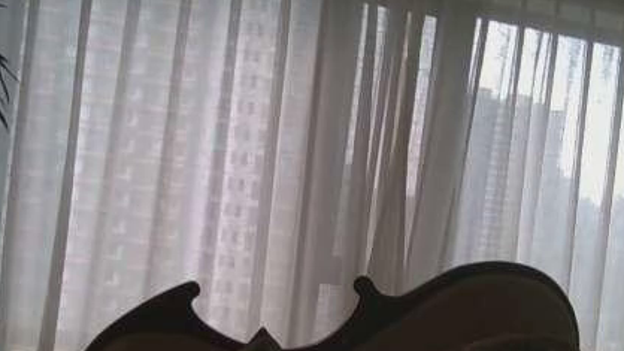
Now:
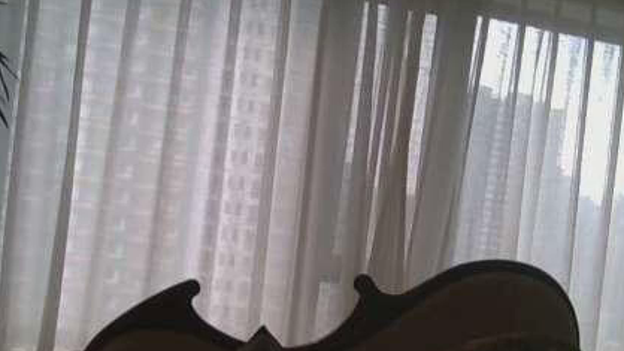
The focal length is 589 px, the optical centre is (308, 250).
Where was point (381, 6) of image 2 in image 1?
[380, 8]
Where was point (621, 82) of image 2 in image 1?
[621, 84]
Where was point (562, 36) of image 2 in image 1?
[561, 38]
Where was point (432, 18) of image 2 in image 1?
[431, 20]
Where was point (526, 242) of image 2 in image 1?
[526, 244]
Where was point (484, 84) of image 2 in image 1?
[483, 85]
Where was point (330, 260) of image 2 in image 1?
[330, 261]
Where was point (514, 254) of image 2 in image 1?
[514, 256]
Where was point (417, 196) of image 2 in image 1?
[416, 197]
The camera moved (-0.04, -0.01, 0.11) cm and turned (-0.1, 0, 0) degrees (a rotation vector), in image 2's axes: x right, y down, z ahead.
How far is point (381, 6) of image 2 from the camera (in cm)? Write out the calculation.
Match in image 1: (380, 8)
Lens distortion: small
With the camera's turn undone = (380, 8) rotated by (0.1, 0, 0) degrees = (380, 7)
Parallax in x = 380 - 381 = -1 px, too small to triangulate
Depth ≈ 248.3 cm
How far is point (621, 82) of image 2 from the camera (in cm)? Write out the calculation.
Match in image 1: (621, 84)
Lens distortion: small
With the camera's turn undone = (621, 84) rotated by (0.1, 0, 0) degrees = (621, 83)
Parallax in y = 83 - 82 = 1 px, too small to triangulate
Depth ≈ 270.7 cm
